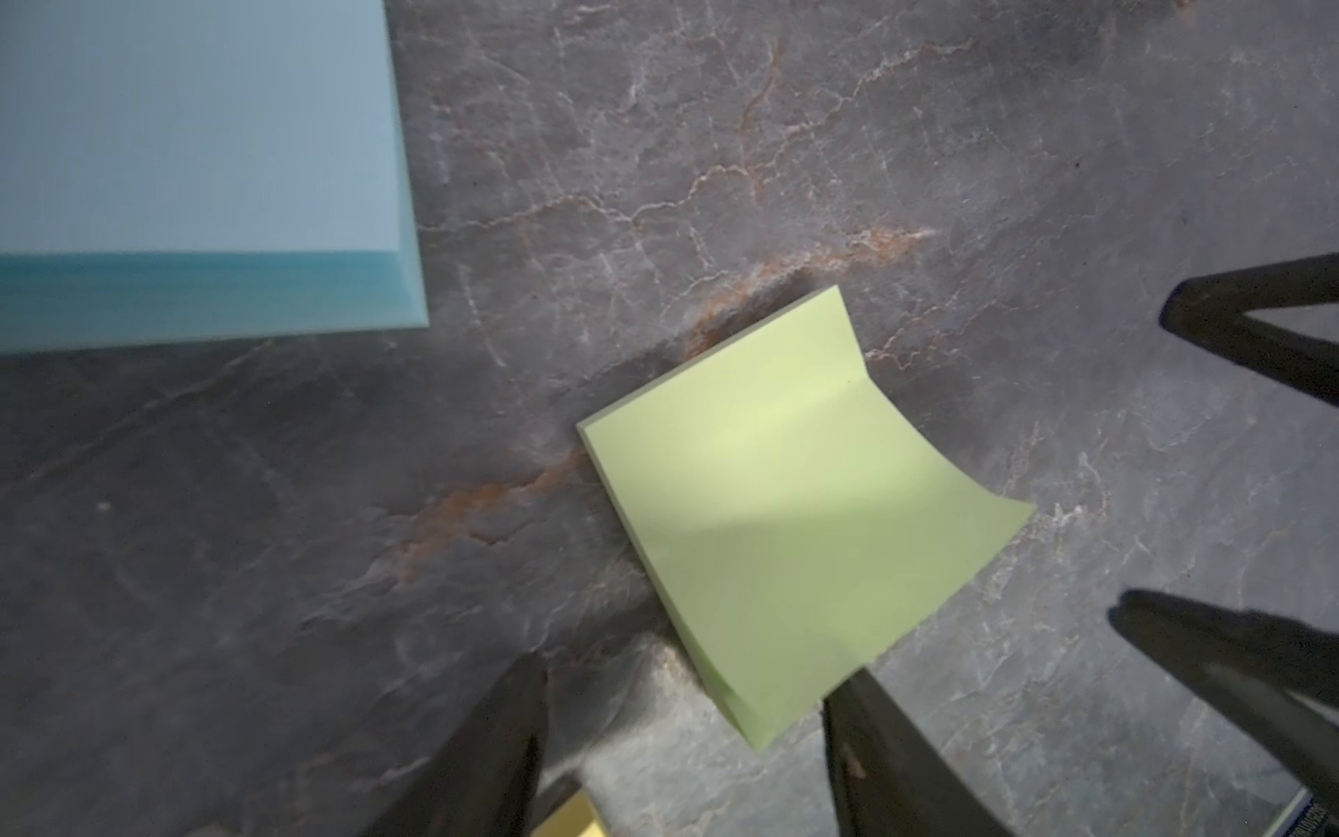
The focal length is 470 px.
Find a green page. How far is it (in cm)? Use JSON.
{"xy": [774, 515], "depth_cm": 11.8}
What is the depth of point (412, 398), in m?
0.096
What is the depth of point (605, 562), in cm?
11.1
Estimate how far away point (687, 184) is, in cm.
12.1
